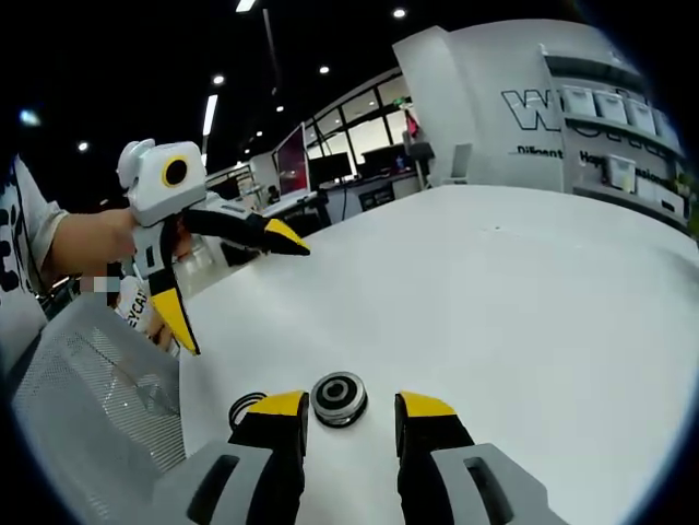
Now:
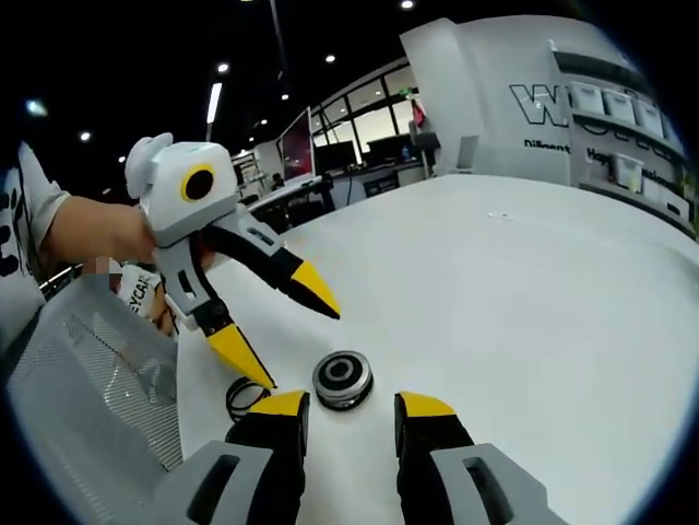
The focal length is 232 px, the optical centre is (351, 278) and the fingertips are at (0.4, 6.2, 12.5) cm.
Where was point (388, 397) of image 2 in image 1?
[382, 412]
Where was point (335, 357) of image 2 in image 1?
[331, 378]
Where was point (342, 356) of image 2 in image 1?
[337, 377]
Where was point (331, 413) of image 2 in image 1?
[329, 430]
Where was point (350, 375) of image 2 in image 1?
[345, 396]
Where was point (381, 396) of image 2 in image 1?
[375, 414]
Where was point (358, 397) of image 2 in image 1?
[354, 415]
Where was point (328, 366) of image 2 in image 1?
[324, 388]
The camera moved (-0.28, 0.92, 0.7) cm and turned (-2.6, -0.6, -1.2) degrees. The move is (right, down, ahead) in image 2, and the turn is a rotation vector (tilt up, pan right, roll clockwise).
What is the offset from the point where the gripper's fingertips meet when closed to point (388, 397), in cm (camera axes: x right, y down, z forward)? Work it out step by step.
Same point in image 1: (382, 412)
Lens distortion: too large to triangulate
Depth: about 14.5 cm
Right of the camera: about 2.6 cm
Down from the camera: about 8.3 cm
Offset = (right, down, depth) - fingertips = (2.6, 8.3, 14.5) - (0.4, 6.2, 12.5) = (2.2, 2.1, 2.0) cm
Between the fingers? no
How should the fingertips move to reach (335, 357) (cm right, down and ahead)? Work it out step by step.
Same point in image 1: (331, 378)
Lens distortion: small
Without the rotation = (331, 378) rotated by (2.6, 0.6, 1.2) degrees = (332, 365)
Parallax in y = 365 - 357 = 8 px, too small to triangulate
Depth: about 16.5 cm
Right of the camera: about -1.2 cm
Down from the camera: about 5.8 cm
Offset = (right, down, depth) - fingertips = (-1.2, 5.8, 16.5) - (0.4, 6.2, 12.5) = (-1.6, -0.4, 4.0) cm
Between the fingers? no
